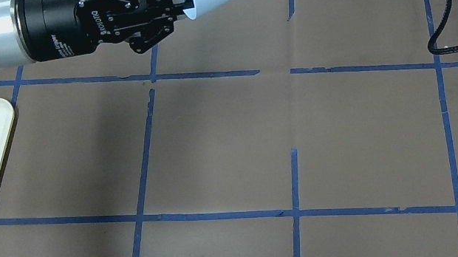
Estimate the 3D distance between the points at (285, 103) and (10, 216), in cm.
46.5
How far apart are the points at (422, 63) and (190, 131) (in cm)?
40.6
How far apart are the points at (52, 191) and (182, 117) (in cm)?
23.2
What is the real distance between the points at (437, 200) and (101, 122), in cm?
55.6
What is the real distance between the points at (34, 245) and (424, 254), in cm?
58.5
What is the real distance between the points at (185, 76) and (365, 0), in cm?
34.9
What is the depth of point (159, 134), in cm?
84.7
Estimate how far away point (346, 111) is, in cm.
85.0
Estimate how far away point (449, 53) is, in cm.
87.2
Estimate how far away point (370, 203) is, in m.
0.787
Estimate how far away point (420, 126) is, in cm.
83.2
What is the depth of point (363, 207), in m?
0.783
